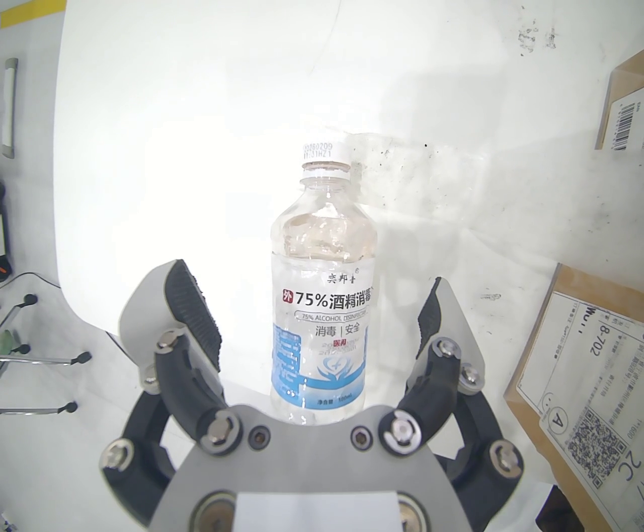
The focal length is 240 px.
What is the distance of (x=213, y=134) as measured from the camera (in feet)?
0.62

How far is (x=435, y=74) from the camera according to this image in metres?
0.15

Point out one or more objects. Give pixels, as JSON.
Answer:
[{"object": "clear bottle", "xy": [322, 281]}]

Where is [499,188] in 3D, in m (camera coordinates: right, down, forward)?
(0.121, -0.052, 0.151)

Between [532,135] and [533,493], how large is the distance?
0.68 meters

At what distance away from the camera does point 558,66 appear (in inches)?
5.02

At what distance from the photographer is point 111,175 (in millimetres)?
220

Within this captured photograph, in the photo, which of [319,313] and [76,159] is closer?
[319,313]

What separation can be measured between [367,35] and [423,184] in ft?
0.34

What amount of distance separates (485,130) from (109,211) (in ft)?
1.07

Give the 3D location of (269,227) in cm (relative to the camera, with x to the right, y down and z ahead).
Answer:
(-3.6, -3.3, 19.3)

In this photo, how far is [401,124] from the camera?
0.16m

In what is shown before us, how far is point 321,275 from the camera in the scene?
0.13m

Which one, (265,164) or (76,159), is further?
(76,159)

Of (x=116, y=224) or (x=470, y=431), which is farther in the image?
(x=116, y=224)

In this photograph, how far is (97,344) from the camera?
1151 millimetres

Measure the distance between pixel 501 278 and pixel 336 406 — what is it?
14.0cm

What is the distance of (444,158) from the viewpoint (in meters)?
0.15
